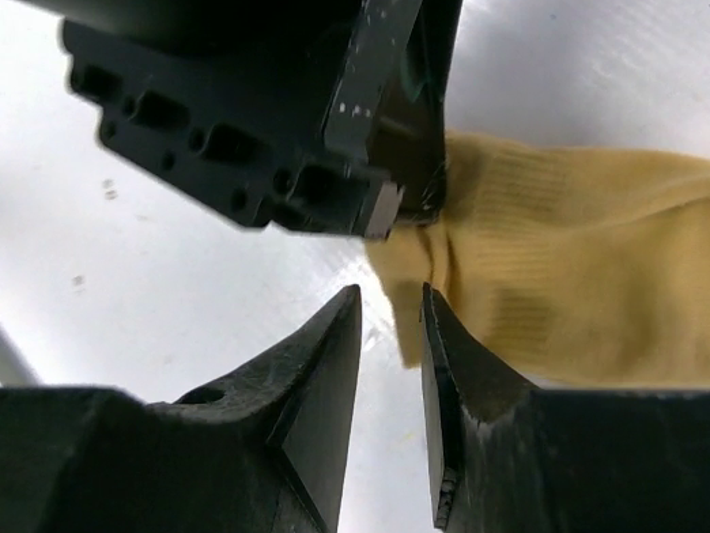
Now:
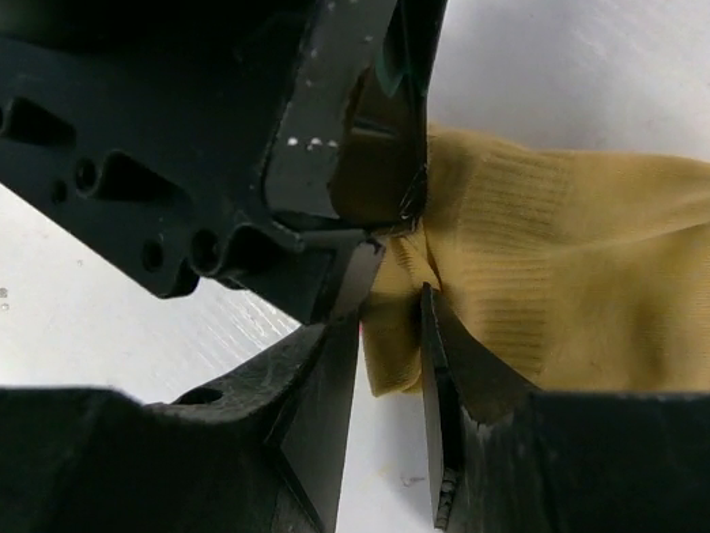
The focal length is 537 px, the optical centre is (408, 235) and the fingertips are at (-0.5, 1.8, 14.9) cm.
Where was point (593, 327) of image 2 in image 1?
[592, 300]
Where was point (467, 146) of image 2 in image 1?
[480, 146]
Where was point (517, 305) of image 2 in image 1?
[524, 283]
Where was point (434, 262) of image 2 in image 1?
[452, 248]
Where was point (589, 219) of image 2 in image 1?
[585, 205]
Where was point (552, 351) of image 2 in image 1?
[556, 323]
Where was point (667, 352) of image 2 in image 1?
[656, 321]
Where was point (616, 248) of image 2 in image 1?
[609, 230]
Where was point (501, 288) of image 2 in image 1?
[510, 269]
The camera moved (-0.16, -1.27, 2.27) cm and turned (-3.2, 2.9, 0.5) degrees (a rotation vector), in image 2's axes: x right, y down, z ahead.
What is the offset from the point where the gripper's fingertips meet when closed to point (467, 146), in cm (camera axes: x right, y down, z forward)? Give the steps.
In image 1: (480, 146)
Lens distortion: small
Without the rotation = (480, 146) rotated by (3.2, -2.9, -0.5) degrees = (452, 115)
Parallax in y = 115 - 146 = -31 px
Pixels from centre = 115 - 235 = -120 px
Depth = (focal length * move down - pixels from centre * move ahead) / parallax = (537 * (-1.27) - (-120) * 2.27) / (-31) = (-681.99 - (-272.4)) / (-31) = -409.59 / (-31) = 13.2 cm
Right of the camera = (x - centre x) * depth / focal length = (467 - 408) * 13.2 / 537 = 1.5 cm
Down from the camera = (y - centre y) * depth / focal length = (146 - 235) * 13.2 / 537 = -2.2 cm
Offset = (right, down, depth) - fingertips = (1.5, -2.2, 13.2) - (-0.5, 1.8, 14.9) = (2.0, -4.0, -1.7) cm
Between the fingers? no
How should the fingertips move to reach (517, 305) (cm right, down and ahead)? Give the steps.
In image 1: (524, 283)
Lens distortion: small
Without the rotation = (524, 283) rotated by (3.2, -2.9, -0.5) degrees = (496, 252)
Parallax in y = 252 - 305 = -53 px
Pixels from centre = 252 - 235 = 17 px
Depth = (focal length * move down - pixels from centre * move ahead) / parallax = (537 * (-1.27) - 17 * 2.27) / (-53) = (-681.99 - 38.59) / (-53) = -720.58 / (-53) = 13.6 cm
Right of the camera = (x - centre x) * depth / focal length = (517 - 408) * 13.6 / 537 = 2.8 cm
Down from the camera = (y - centre y) * depth / focal length = (305 - 235) * 13.6 / 537 = 1.8 cm
Offset = (right, down, depth) - fingertips = (2.8, 1.8, 13.6) - (-0.5, 1.8, 14.9) = (3.3, 0.0, -1.3) cm
Between the fingers? maybe
